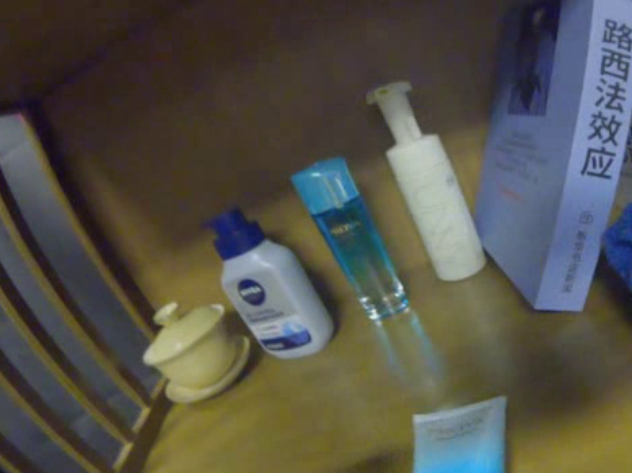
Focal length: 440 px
> What depth would a depth sensor at the camera report for pixel (352, 14)? Round it.
33 cm
> What's the front-to-back distance from pixel (363, 445) to pixel (305, 303), relative to the camera? Round it.
11 cm
> Is pixel (378, 210) nearer to the point the photo was taken from than pixel (628, 280)? (yes/no)
no
> From the camera's viewpoint, is pixel (472, 34) closer in than pixel (428, 343)? (yes/no)
no
